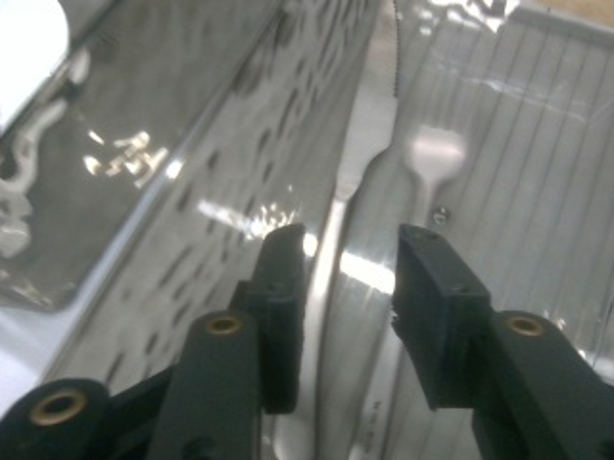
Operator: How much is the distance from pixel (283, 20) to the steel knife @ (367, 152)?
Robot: approx. 75 mm
